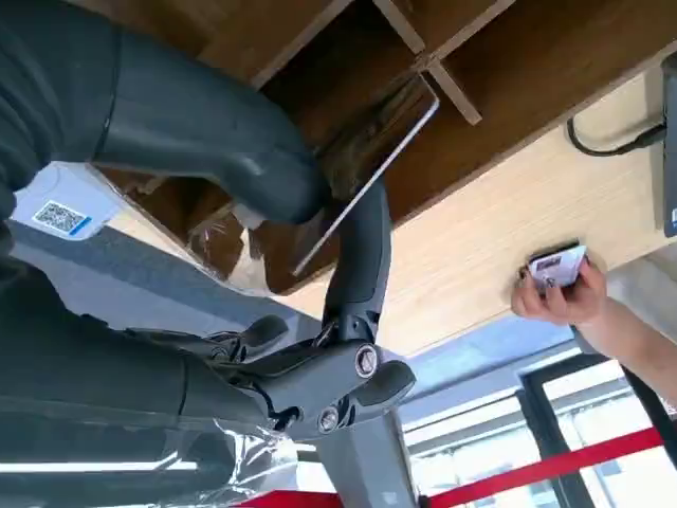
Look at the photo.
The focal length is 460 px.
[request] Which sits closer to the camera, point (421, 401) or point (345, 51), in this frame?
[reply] point (345, 51)
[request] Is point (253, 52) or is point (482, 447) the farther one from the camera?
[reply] point (482, 447)
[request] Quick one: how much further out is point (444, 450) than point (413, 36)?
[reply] 3.78 meters
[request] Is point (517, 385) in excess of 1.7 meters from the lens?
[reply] yes
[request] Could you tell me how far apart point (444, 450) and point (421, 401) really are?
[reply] 0.57 meters
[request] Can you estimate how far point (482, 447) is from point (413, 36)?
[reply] 4.11 meters
